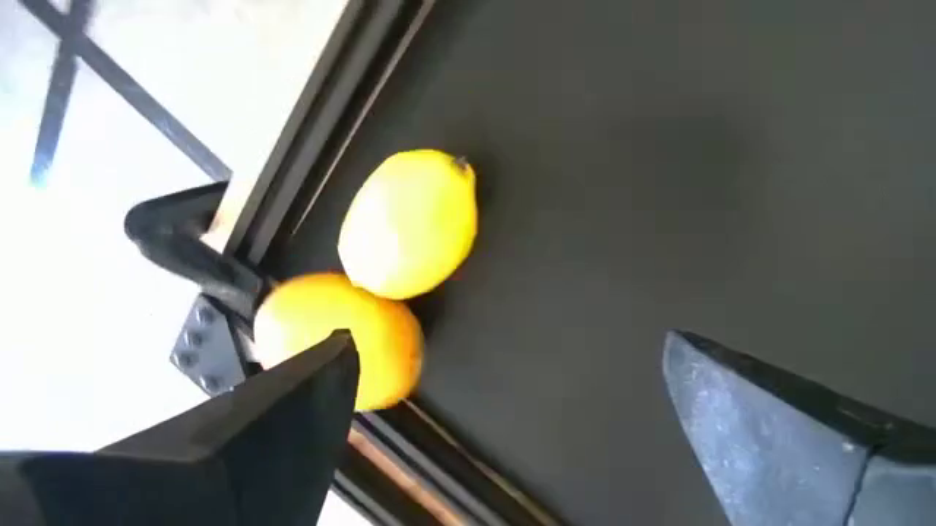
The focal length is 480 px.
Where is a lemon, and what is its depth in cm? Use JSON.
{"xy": [411, 219], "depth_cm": 16.4}
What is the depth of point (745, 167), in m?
0.16
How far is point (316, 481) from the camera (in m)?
0.08
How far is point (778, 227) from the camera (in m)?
0.17
